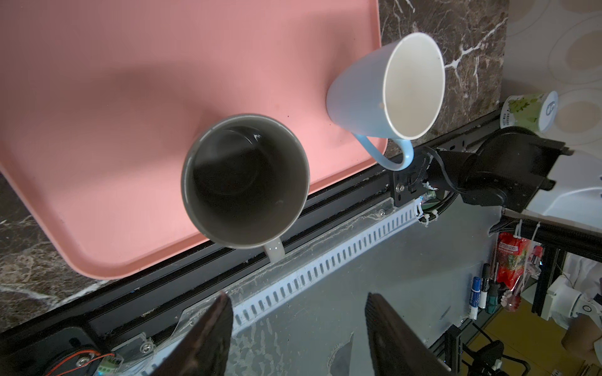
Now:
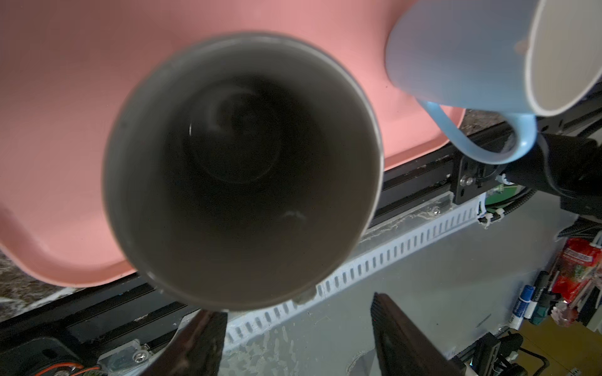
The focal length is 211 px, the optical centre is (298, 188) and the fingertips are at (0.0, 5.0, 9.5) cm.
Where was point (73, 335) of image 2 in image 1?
[92, 328]
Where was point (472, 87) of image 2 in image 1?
[368, 126]
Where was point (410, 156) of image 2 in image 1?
[351, 172]
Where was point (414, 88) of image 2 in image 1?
[345, 125]
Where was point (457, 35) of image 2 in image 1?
[357, 97]
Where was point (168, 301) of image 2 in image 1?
[170, 297]
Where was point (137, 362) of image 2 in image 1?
[144, 353]
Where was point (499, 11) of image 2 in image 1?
[370, 88]
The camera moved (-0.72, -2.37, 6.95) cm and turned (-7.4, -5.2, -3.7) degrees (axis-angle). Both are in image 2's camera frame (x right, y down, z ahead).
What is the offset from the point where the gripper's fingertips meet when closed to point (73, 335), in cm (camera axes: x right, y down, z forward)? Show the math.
Match in image 1: (92, 328)
Lens distortion: small
Corrected for the turn = (92, 328) rotated by (7.4, 5.2, 3.7) degrees = (131, 272)
Parallax in y = 272 - 335 = -63 px
Pixels from centre = 272 - 188 = 84 px
Depth = (focal length * move down - pixels from centre * move ahead) / parallax = (211 * (-2.37) - 84 * 6.95) / (-63) = (-500.07 - 583.8) / (-63) = -1083.87 / (-63) = 17.2 cm
Right of the camera: about -18.4 cm
Down from the camera: about 11.3 cm
Offset = (right, down, depth) - fingertips = (-18.4, 11.3, 17.2) - (0.0, 5.0, 9.5) = (-18.4, 6.3, 7.7) cm
Is that point where the fingertips would close? no
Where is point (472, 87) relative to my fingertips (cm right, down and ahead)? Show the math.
Match in image 1: (368, 126)
Lens distortion: small
Corrected for the turn = (368, 126) rotated by (7.4, 5.2, 3.7) degrees = (399, 98)
Parallax in x = 399 - 472 = -73 px
Pixels from centre = 399 - 298 = 101 px
Depth = (focal length * move right - pixels from centre * move ahead) / parallax = (211 * (-0.72) - 101 * 6.95) / (-73) = (-151.92 - 701.95) / (-73) = -853.87 / (-73) = 11.7 cm
Right of the camera: about 9.7 cm
Down from the camera: about -5.3 cm
Offset = (right, down, depth) - fingertips = (9.7, -5.3, 11.7) - (0.0, 5.0, 9.5) = (9.7, -10.3, 2.2) cm
Is that point where the fingertips would close? no
